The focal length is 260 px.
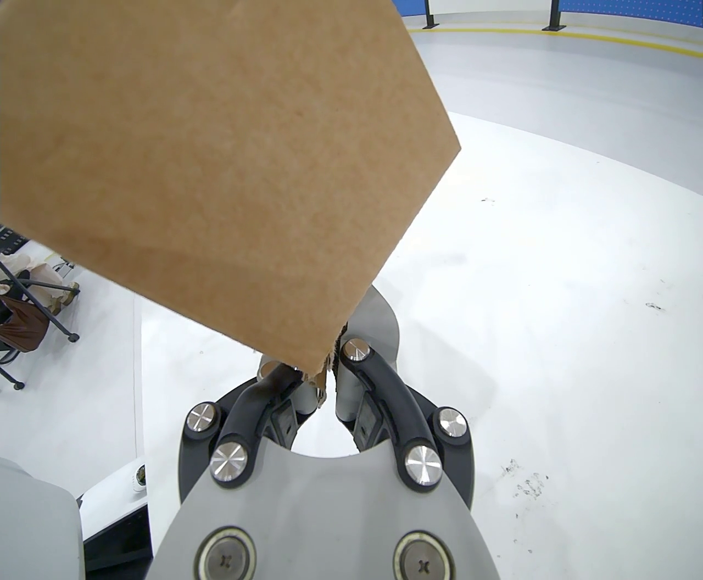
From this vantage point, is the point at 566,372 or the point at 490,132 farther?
the point at 490,132

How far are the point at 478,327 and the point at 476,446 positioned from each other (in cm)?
9.0

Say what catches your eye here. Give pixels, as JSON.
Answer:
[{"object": "flat brown panel", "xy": [219, 165]}]

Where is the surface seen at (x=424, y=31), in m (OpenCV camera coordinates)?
(0.988, -2.838, 2.560)

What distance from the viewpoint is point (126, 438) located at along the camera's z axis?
109.9 cm

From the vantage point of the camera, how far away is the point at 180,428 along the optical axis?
0.898 ft

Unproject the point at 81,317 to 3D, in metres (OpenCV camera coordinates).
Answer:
(-1.698, 0.148, 1.759)

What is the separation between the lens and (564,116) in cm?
120.5

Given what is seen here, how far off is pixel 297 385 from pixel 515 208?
11.75 inches

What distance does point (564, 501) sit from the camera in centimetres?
14.7

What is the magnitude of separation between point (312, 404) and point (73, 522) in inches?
14.77

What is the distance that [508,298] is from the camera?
0.223 metres

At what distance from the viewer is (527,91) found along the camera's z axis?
1.413 meters

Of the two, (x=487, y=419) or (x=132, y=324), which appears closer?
(x=487, y=419)

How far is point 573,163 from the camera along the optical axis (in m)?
0.268

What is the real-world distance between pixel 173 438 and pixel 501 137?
1.750 ft

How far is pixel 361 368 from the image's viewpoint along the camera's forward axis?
0.090 meters

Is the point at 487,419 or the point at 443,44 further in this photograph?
the point at 443,44
